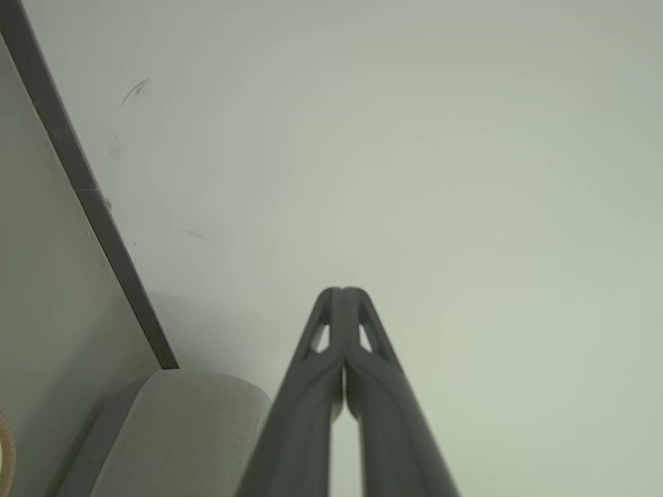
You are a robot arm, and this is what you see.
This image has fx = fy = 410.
Distance of the point at x=184, y=443 from the lens in inches? Number only. -> 27.3
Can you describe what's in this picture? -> A dark grey gripper points toward a pale, lightly scuffed wall with a grey strip running down its left side, and a rounded grey object sits at the lower left.
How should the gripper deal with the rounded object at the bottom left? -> Approach it slowly and touch it gently, since its weight and firmness can't be judged from here.
Depth-wise, which is further back, the spot at pixel x=169, y=140 or the spot at pixel x=434, y=44? -> spot at pixel x=169, y=140
I want to know how far the spot at pixel x=249, y=34 is from the camera. I need it in inches. Number only. -> 22.5
Estimate the real-world distance between the point at x=184, y=443 and the spot at pixel x=238, y=282. I need it in inches. Number only. -> 11.9
